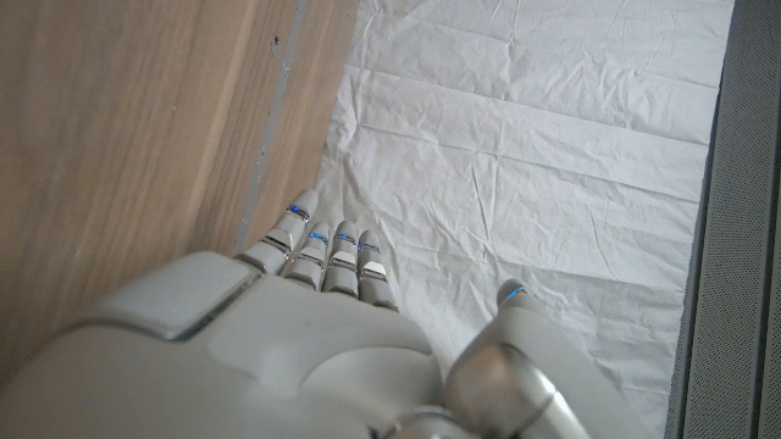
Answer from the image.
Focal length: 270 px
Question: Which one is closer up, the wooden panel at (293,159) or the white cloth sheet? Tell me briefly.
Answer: Looks like the wooden panel.

